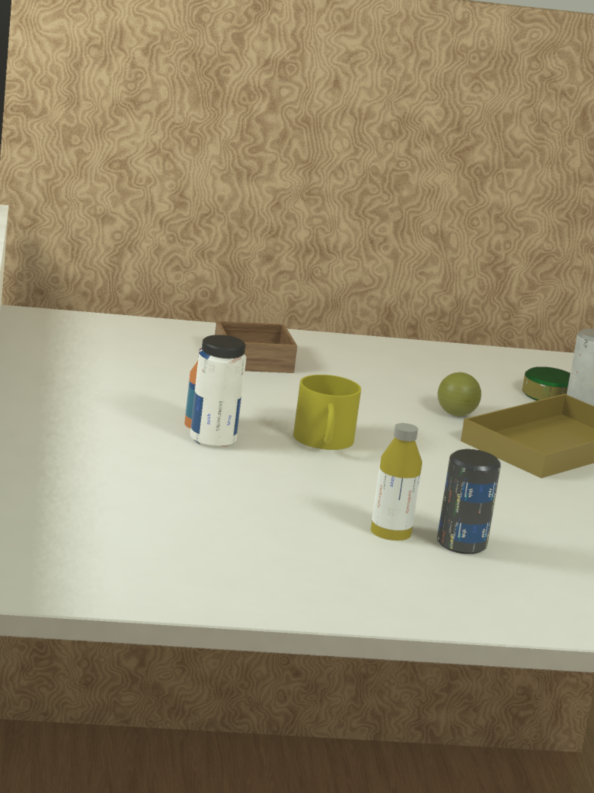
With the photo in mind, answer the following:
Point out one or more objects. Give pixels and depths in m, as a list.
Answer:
- tray (537, 434): 3.034 m
- can (545, 382): 3.170 m

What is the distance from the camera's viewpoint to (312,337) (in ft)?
10.991

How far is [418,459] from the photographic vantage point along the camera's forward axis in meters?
2.587

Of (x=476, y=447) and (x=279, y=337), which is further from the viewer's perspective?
(x=279, y=337)

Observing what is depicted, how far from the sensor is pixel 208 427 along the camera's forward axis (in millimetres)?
2820

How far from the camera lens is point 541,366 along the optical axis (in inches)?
127.49

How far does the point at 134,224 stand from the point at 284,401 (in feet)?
1.645

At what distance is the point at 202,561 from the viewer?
2.479m

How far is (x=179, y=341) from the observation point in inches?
127.93

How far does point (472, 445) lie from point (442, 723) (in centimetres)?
96.2

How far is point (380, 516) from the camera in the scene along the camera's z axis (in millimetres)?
2606

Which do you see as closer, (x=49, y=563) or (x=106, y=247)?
(x=49, y=563)

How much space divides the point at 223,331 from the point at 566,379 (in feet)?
1.788

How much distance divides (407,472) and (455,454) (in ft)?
0.217

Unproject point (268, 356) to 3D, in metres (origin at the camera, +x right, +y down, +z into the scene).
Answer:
(-0.044, -0.062, 3.151)

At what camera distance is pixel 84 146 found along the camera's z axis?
10.866ft

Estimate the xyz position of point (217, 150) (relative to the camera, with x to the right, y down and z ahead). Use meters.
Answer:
(-0.130, -0.404, 3.336)

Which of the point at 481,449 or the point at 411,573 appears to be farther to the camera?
the point at 481,449
